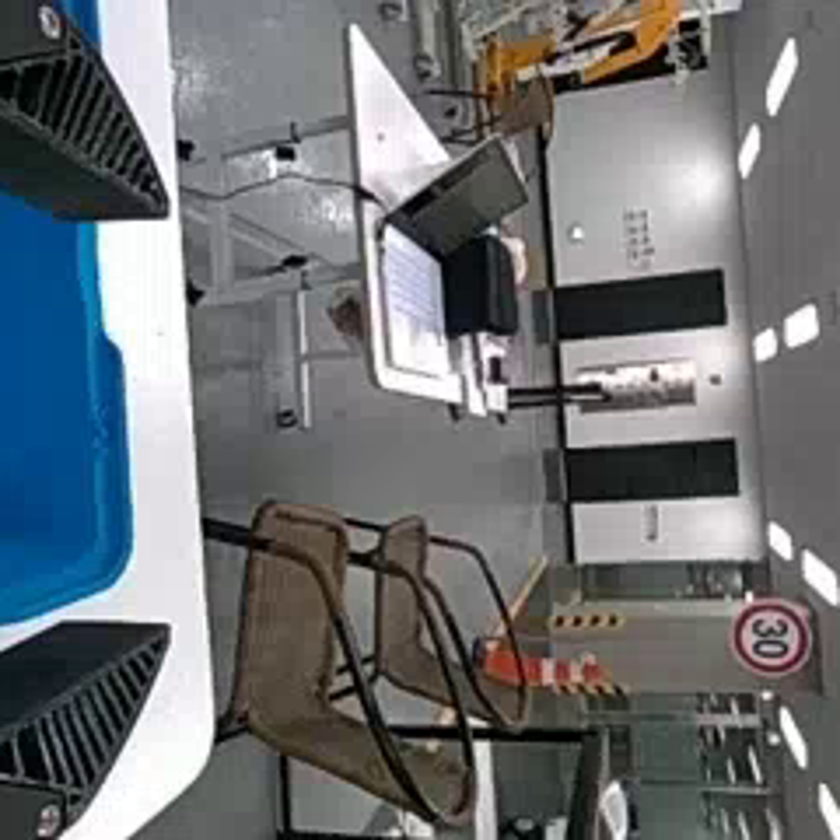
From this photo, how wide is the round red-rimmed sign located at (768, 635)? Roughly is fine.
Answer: 45 centimetres
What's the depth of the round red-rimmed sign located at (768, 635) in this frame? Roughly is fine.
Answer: 455 centimetres
